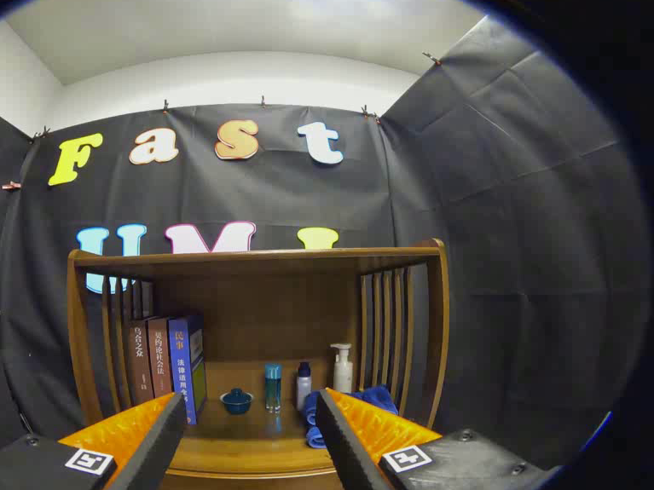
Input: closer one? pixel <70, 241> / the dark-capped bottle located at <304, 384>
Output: the dark-capped bottle located at <304, 384>
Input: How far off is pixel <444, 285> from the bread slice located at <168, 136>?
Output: no bread slice in this image
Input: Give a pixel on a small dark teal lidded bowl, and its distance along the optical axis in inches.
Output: <237, 401>, 18.6 inches
